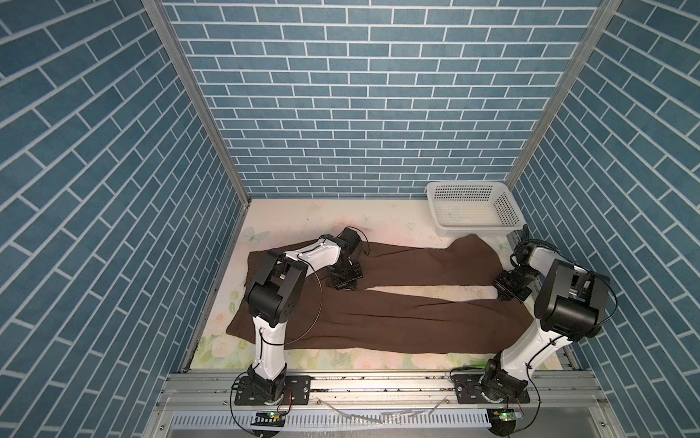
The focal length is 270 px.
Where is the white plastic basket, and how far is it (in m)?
(457, 208), 1.199 m
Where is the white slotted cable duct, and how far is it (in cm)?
(393, 418), 71.7 cm
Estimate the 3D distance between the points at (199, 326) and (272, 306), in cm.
58.8
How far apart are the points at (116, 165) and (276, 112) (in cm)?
49.5
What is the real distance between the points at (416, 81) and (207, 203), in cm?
84.3
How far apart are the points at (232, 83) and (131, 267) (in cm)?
62.0
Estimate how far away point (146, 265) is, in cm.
69.5
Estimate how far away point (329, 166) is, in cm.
112.9
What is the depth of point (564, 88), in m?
0.866
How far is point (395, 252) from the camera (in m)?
1.047
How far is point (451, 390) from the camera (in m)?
0.763
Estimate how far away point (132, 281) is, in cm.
65.1
